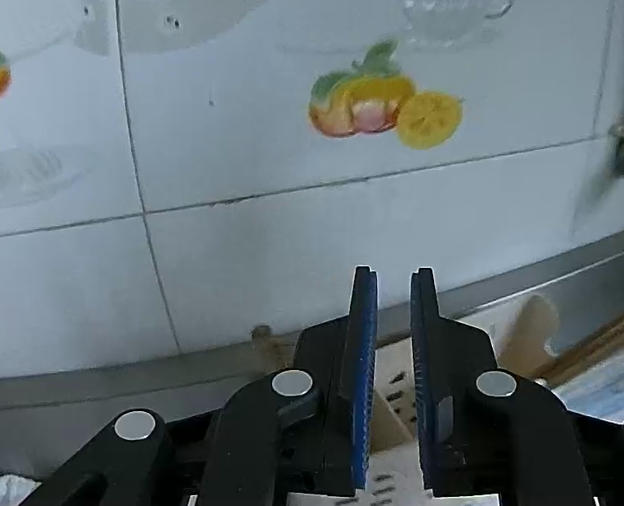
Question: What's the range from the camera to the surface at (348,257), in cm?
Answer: 33.3 cm

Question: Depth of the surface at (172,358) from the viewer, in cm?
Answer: 33.2 cm

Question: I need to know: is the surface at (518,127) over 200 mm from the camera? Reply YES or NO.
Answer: YES

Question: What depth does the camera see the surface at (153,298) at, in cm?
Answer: 30.5 cm

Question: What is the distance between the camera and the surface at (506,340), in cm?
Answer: 33.8 cm

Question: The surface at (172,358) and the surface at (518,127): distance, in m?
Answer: 0.284 m

